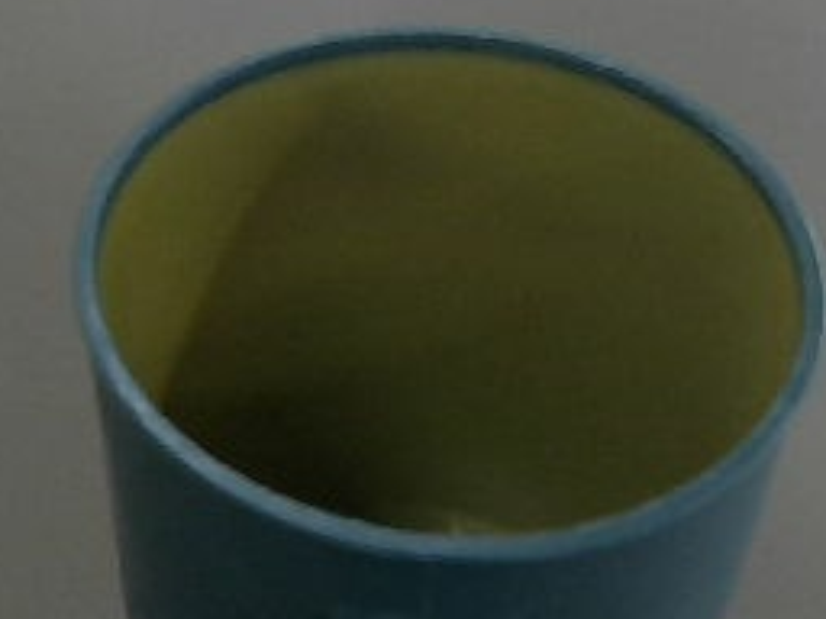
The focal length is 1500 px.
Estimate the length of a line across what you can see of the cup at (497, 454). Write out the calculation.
Real span ≈ 6.4 cm
Edge pixels: (108, 454), (772, 454)
Span in pixels = 772 − 108 = 664 px
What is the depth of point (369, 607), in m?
0.131
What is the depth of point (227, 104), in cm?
17.6
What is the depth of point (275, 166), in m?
0.185
